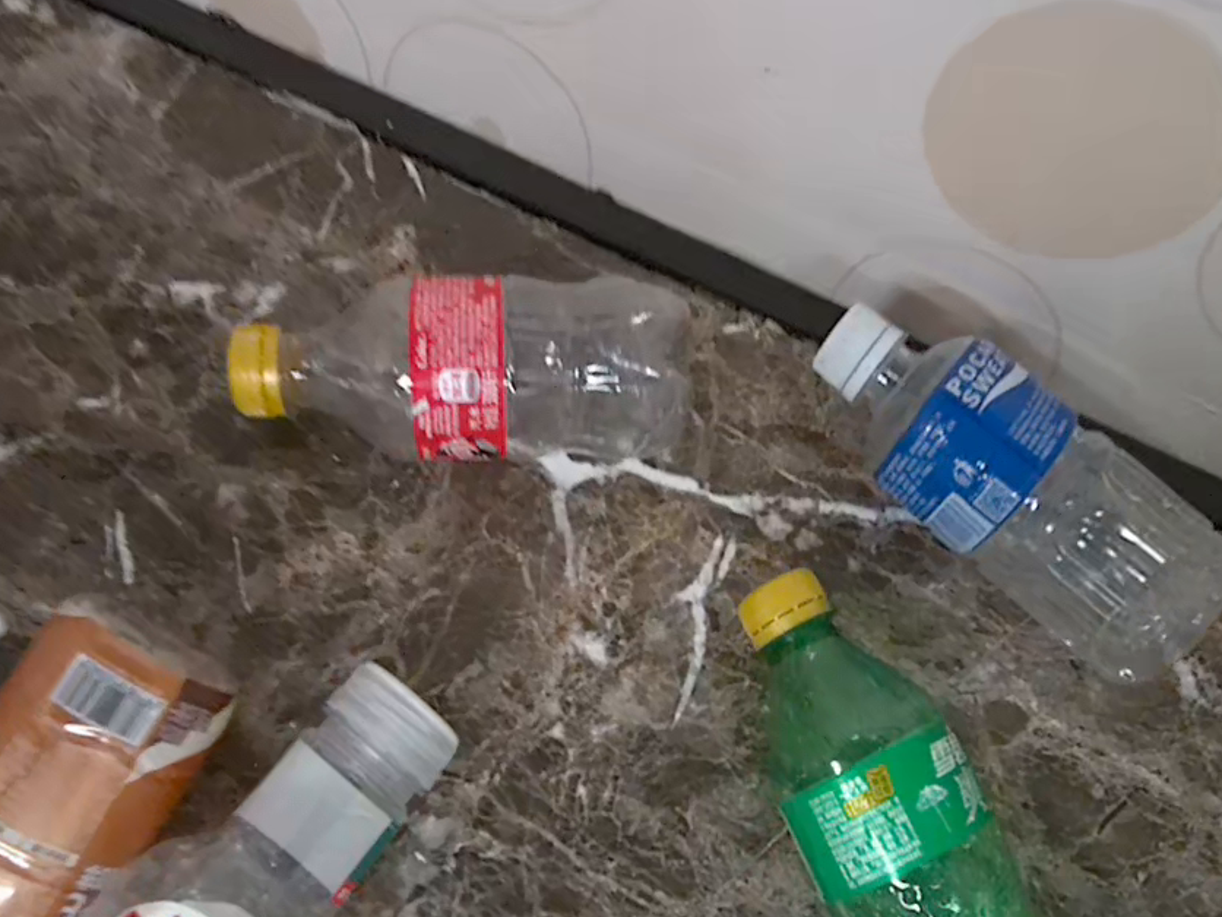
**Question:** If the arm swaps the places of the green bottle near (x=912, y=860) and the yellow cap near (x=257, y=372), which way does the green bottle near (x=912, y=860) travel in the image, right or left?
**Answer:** Left

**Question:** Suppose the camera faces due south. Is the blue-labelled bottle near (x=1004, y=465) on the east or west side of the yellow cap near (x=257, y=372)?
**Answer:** West

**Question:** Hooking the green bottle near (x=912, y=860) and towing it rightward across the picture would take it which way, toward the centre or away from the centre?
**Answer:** Away from the centre

